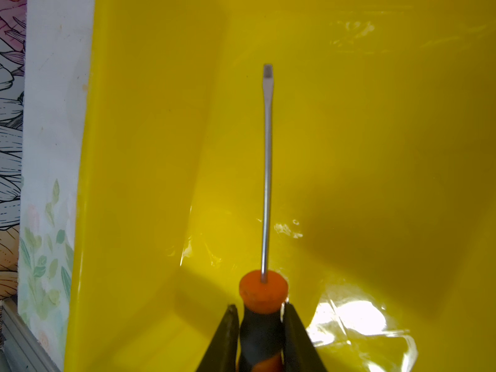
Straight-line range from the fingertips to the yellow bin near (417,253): 0.09 m.
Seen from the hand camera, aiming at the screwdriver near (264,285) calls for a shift up.
